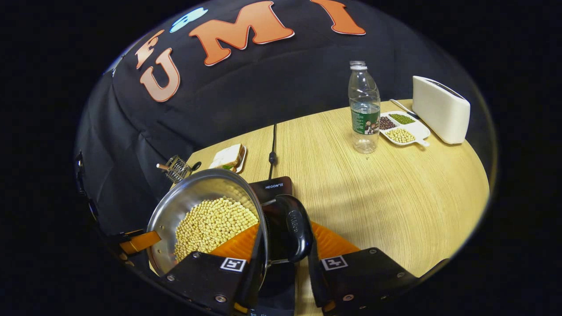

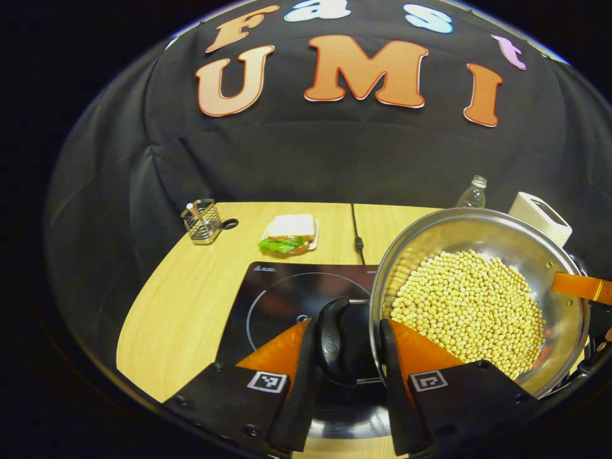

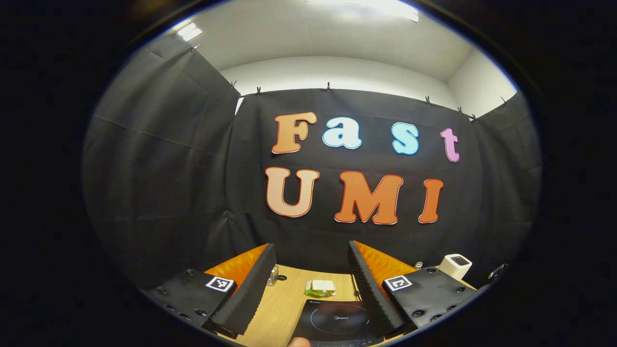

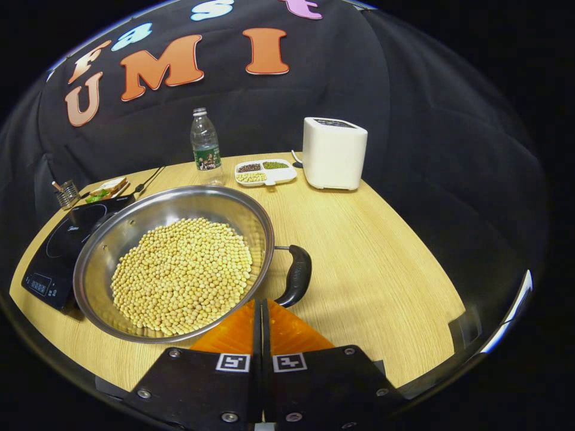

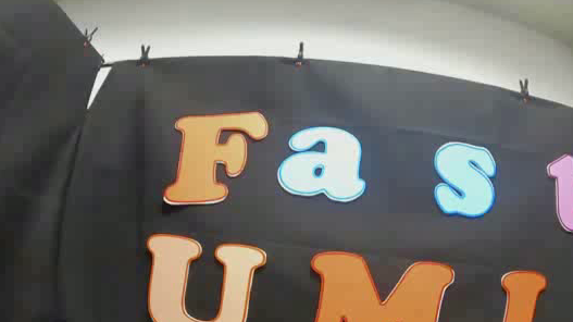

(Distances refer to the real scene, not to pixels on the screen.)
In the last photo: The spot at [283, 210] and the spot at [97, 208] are 53cm apart.
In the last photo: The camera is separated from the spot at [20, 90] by 69cm.
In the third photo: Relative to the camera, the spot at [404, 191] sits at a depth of 72cm.
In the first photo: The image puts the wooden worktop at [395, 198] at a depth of 18cm.
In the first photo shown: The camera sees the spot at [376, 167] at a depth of 24cm.
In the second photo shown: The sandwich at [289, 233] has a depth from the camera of 47cm.
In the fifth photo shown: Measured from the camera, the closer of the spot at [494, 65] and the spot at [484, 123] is the spot at [484, 123].
